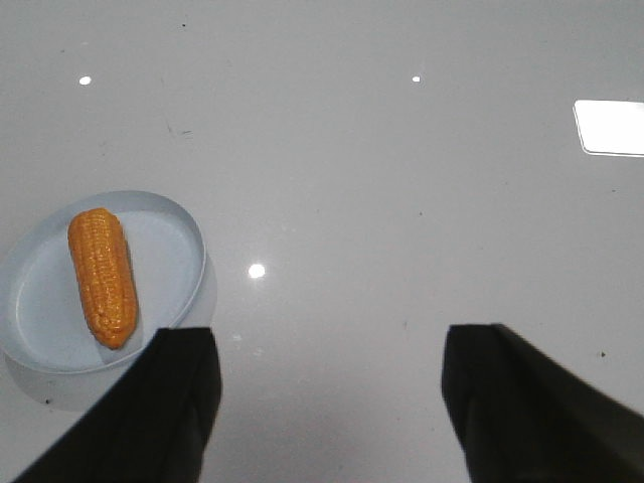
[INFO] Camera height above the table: 38 cm.
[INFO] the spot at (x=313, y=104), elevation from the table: 0 cm.
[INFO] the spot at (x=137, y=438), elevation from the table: 30 cm.
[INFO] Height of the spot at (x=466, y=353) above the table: 28 cm.
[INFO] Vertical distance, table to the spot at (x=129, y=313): 2 cm.
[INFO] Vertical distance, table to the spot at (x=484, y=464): 28 cm.
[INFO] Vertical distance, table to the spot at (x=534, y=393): 29 cm.
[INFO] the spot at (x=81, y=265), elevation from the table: 4 cm.
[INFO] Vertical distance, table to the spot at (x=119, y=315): 3 cm.
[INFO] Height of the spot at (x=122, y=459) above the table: 30 cm.
